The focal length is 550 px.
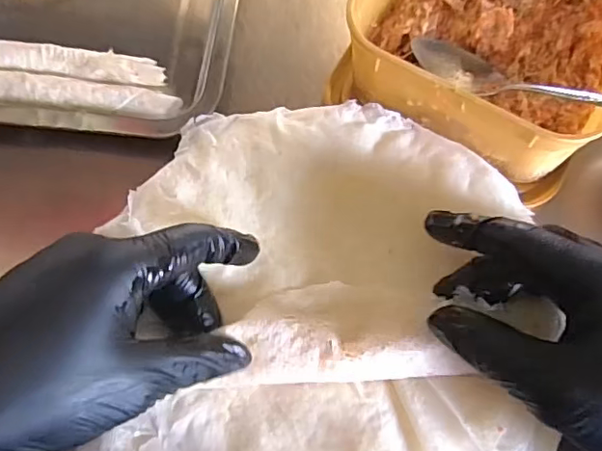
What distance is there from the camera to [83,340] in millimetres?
206

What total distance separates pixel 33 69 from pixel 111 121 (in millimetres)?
60

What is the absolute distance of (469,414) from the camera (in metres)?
0.269

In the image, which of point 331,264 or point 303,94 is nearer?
point 331,264

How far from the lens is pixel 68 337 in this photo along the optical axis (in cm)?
20.5

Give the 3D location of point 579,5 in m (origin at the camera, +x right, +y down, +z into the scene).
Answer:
(0.179, -0.142, 0.345)

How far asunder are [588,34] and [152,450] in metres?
0.346

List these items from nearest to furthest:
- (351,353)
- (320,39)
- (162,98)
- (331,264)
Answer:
(351,353)
(331,264)
(162,98)
(320,39)

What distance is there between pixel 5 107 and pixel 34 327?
207 mm

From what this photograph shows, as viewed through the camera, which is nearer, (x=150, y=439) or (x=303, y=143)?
(x=150, y=439)

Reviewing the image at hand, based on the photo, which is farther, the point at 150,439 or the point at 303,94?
the point at 303,94

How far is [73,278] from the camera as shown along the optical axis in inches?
8.65

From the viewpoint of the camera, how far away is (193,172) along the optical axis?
317 mm

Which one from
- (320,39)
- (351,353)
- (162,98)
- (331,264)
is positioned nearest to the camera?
(351,353)

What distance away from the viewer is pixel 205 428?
268 mm

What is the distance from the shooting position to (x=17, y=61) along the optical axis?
0.360 m

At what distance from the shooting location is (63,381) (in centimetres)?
19.9

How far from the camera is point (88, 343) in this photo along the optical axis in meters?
0.206

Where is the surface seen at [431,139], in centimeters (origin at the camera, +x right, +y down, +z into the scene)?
(7.7, -5.1, 32.0)

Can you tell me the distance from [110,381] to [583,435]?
0.615 ft

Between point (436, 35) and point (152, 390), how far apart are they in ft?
0.871

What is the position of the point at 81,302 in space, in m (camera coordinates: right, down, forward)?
(-0.084, 0.030, 0.213)

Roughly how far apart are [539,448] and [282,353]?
0.135 metres
